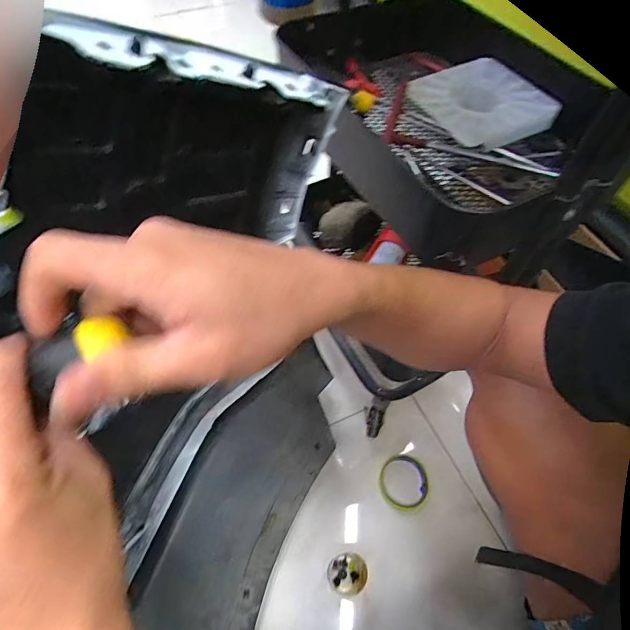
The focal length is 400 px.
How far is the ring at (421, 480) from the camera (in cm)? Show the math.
Opposite edges: (403, 454), (403, 511)
Physical size: about 10.1 cm
Size in the image = 511 - 454 = 57 px
Distance from the camera = focal length * physical size / size in the image = 400 * 10.1 / 57 = 70.9 cm
